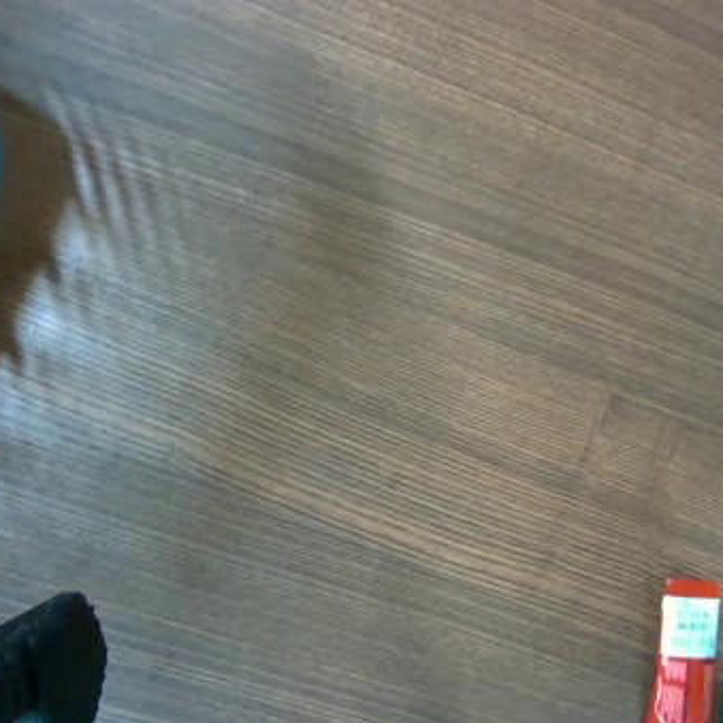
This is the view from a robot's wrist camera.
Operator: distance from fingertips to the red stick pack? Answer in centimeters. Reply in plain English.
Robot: Looks like 24.8 cm.
